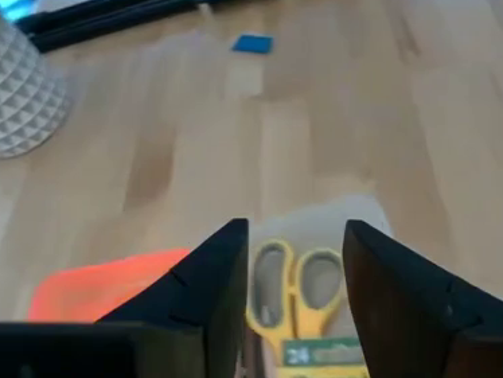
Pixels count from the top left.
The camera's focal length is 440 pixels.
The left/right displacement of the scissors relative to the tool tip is 2.0 centimeters to the right.
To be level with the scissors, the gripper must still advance 14.5 centimeters.
